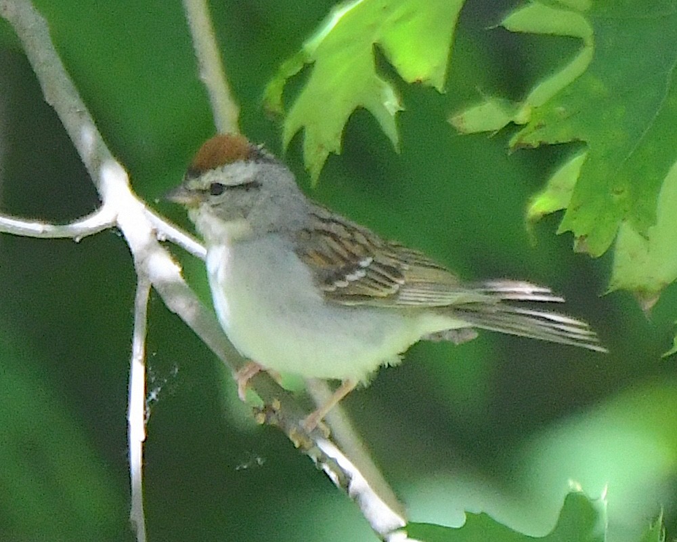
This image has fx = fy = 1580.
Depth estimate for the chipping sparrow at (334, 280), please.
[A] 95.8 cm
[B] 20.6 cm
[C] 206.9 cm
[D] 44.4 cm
[D] 44.4 cm

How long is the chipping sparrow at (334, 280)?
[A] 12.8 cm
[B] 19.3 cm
[A] 12.8 cm

